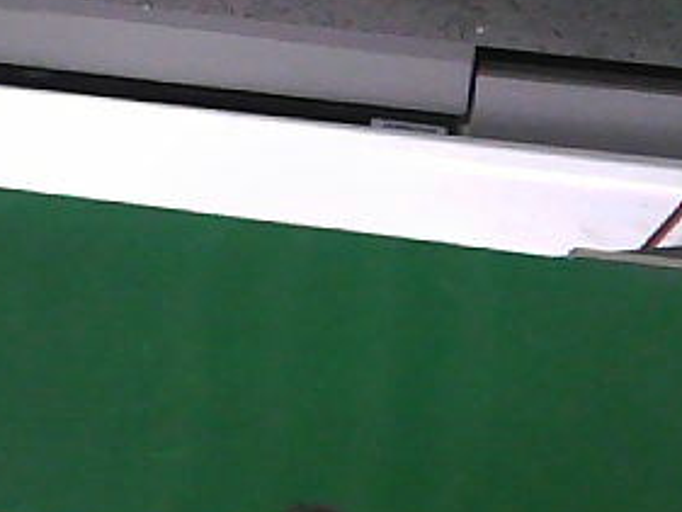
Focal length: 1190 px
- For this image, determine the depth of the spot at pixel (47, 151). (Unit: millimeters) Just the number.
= 576
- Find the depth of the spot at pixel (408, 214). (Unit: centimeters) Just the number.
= 54.8
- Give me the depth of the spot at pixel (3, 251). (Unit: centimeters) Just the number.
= 39.8
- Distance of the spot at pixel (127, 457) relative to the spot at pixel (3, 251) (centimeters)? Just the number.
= 10.5
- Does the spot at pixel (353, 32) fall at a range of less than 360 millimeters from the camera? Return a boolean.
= False
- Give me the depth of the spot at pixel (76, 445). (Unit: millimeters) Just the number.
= 333
